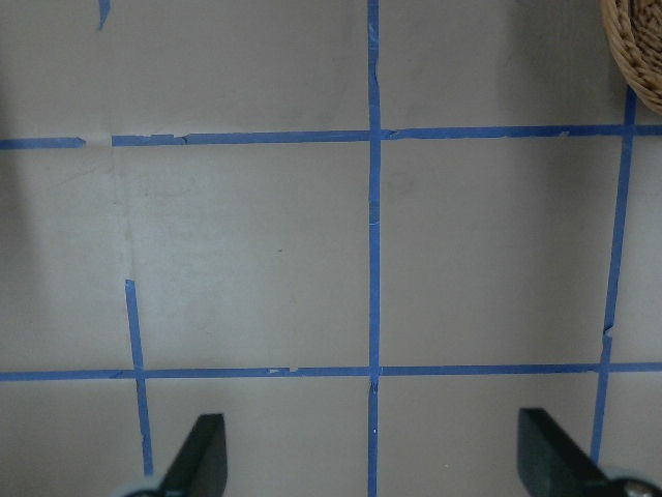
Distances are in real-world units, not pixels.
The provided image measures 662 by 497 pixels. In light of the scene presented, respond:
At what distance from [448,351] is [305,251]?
17.9 cm

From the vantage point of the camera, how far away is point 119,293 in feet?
1.594

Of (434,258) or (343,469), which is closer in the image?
(434,258)

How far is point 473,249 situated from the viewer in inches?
18.54

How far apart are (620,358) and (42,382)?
0.603 m

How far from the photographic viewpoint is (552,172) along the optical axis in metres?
0.455

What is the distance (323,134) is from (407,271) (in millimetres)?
156

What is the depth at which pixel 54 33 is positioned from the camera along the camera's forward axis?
43.6 centimetres

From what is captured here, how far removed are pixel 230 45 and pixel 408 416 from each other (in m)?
0.408

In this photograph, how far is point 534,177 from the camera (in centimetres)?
45.6

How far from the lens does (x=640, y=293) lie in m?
0.478

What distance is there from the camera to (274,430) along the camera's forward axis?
51.5cm

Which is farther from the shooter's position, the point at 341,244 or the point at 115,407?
the point at 115,407

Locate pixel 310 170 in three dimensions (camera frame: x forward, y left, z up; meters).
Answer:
(0.458, 0.021, 0.074)

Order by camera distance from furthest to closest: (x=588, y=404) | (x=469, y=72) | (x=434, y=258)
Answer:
(x=588, y=404)
(x=434, y=258)
(x=469, y=72)

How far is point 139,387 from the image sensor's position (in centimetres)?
50.7

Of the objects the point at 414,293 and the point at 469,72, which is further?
the point at 414,293

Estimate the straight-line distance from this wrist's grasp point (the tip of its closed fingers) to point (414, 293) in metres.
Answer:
0.329

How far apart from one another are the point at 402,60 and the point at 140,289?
0.337 m

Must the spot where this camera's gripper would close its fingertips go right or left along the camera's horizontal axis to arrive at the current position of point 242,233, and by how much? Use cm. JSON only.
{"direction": "left", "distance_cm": 10.0}

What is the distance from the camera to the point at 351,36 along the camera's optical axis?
1.421ft

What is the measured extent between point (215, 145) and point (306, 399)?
0.899 feet

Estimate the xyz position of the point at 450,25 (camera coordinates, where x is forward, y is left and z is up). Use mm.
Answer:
(430, -105, 200)

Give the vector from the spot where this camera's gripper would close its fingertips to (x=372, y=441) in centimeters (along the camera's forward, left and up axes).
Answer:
(35.6, -3.1, -14.9)

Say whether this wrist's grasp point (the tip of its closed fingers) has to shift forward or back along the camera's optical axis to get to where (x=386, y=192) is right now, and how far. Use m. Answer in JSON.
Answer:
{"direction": "forward", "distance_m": 0.301}

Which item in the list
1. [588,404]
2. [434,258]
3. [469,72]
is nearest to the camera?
[469,72]

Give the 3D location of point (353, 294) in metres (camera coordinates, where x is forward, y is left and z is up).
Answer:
(0.482, -0.020, -0.046)
